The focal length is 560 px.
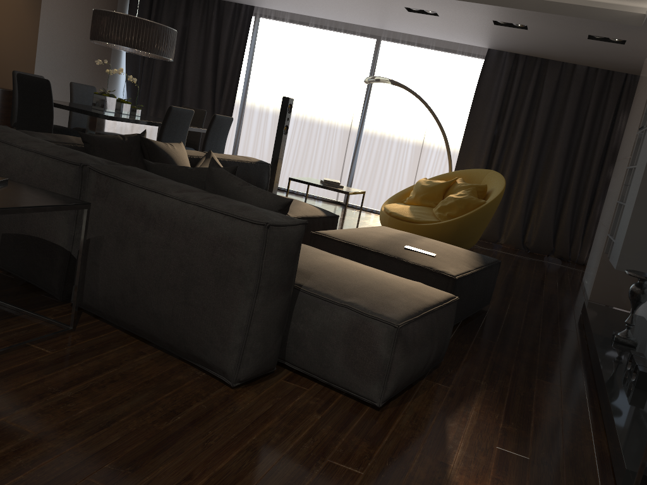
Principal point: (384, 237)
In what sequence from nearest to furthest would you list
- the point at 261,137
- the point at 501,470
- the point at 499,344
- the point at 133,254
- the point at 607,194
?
the point at 501,470
the point at 133,254
the point at 499,344
the point at 607,194
the point at 261,137

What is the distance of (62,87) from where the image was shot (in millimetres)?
7594

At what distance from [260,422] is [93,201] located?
1260 mm

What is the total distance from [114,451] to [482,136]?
6.51 m

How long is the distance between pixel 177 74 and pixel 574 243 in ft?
20.6

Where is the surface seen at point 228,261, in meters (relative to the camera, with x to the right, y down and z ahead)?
(-0.60, 0.09, 2.12)

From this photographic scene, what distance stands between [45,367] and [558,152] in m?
6.49

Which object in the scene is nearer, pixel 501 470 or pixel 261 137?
pixel 501 470

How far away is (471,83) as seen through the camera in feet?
25.5

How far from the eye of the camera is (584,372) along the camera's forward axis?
325 centimetres

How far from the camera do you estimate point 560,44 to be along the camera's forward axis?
6.13 meters

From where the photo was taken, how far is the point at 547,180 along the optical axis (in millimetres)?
7386

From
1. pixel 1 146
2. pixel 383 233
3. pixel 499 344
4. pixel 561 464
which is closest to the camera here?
pixel 561 464

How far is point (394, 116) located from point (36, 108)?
455 cm

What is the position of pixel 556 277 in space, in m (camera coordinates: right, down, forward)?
(1.92, 0.45, 6.20)

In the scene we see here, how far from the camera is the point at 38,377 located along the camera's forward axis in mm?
1960

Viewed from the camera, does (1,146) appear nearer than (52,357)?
No

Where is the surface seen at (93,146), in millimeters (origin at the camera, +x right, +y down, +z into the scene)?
(-1733, -538, 3313)

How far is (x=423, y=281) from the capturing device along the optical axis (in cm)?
334

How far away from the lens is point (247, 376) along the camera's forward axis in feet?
7.17

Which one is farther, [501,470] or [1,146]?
[1,146]

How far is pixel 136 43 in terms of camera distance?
5436 millimetres

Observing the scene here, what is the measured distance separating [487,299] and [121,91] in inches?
286
